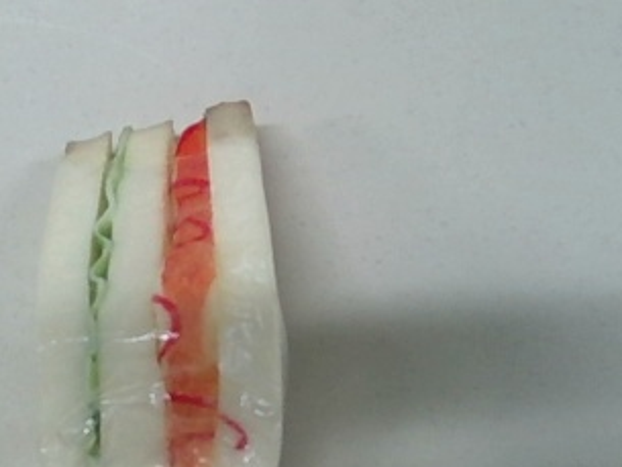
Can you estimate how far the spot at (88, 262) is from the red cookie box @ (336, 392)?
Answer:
No red cookie box in this image
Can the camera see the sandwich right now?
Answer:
Yes
